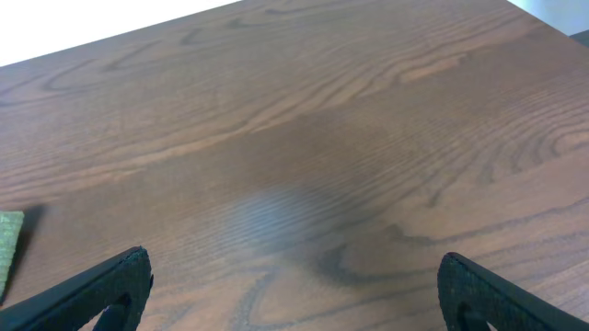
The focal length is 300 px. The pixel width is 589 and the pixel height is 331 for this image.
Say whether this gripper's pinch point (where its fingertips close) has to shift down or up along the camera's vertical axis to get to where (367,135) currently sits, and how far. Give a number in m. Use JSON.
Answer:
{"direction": "up", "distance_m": 0.071}

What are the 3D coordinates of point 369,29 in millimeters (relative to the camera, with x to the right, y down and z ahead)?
(131, -227, 501)

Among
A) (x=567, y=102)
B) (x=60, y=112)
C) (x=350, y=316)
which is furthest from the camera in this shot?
(x=60, y=112)

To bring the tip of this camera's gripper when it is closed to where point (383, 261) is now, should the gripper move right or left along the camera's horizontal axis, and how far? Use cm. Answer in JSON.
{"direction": "right", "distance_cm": 8.8}

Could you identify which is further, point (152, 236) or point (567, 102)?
point (567, 102)

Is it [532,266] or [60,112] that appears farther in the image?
[60,112]

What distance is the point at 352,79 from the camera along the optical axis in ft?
1.43

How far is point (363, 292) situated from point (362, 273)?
0.02 meters

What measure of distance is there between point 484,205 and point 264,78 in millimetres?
332

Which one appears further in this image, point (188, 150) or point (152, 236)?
point (188, 150)

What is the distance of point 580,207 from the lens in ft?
0.98

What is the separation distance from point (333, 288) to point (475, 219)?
16.2 cm

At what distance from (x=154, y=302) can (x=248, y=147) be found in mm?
197

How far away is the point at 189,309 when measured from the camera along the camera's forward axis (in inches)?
10.92

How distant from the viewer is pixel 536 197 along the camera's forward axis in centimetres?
30.9

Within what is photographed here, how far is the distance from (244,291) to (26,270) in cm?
23.8

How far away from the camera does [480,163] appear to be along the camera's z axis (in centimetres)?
33.9

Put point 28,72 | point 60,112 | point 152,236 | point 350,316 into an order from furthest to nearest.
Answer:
point 28,72 > point 60,112 > point 152,236 > point 350,316

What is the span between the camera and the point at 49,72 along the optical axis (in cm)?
51.8

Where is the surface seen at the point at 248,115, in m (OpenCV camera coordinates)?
(-0.059, -0.068, 0.412)

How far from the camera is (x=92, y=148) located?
40.3 cm

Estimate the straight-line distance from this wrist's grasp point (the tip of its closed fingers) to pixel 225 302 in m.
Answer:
0.21

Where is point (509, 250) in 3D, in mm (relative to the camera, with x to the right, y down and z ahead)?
(208, 82, 282)

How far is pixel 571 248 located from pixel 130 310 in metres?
0.37

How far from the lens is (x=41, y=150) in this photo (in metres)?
0.41

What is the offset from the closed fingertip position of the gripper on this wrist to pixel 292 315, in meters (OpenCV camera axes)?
(0.001, 0.101, 0.172)

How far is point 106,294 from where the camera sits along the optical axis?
74 millimetres
